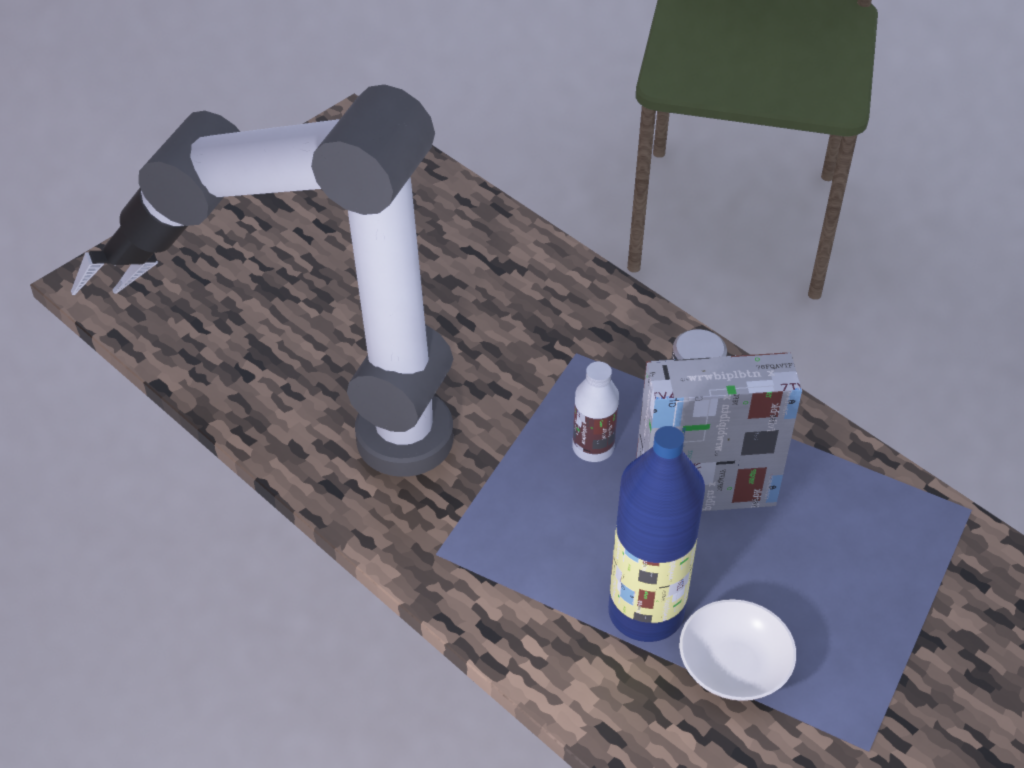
> How distant is the box at pixel x=726, y=421 from the bottle at pixel x=595, y=414? Report lengths in metres.
0.2
> Please compute the straight-line distance between point x=430, y=461 and the bowl at pixel x=737, y=649. Report lengths in metres.
0.4
> Find the distance between point x=970, y=329 and point x=223, y=252. Report lengths in metres.
1.7
> Distance of the bowl at pixel x=737, y=649 from the lens? Report lengths in metres.
1.7
> Which has the larger distance to the camera, point x=223, y=252 or the bottle at pixel x=595, y=414?
point x=223, y=252
